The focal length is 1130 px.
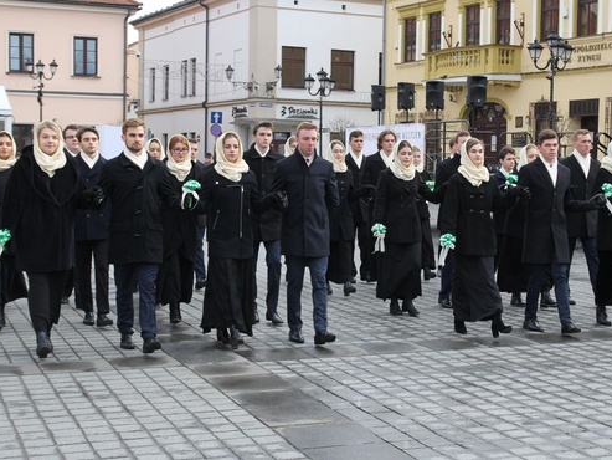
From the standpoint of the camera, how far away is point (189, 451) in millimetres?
6344

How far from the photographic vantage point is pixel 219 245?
9.73 m

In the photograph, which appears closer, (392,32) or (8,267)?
(8,267)

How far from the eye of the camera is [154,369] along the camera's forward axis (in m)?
8.76

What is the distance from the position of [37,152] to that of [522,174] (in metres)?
4.57

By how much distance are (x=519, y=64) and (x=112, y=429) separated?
1259 inches

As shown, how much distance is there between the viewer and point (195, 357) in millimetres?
9341

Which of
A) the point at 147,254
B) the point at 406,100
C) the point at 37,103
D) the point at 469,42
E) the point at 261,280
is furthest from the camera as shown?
the point at 37,103

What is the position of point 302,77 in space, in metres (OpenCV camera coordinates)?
(-0.18, -7.24, 54.03)

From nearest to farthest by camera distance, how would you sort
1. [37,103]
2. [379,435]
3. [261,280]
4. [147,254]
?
[379,435] < [147,254] < [261,280] < [37,103]

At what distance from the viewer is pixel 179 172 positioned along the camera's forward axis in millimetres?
11586

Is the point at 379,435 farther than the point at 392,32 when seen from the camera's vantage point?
No

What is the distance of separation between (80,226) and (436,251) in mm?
10470

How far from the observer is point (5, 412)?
7286mm

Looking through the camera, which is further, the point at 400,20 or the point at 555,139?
the point at 400,20

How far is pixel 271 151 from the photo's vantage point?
39.5ft

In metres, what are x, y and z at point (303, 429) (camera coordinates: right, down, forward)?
(-0.01, 1.20, 6.86)

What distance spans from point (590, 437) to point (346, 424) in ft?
4.82

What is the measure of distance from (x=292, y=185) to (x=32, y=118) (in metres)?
46.2

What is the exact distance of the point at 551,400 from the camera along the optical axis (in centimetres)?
773

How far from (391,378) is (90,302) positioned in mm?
4077

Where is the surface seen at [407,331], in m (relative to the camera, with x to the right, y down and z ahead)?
(0.98, 0.97, 10.87)
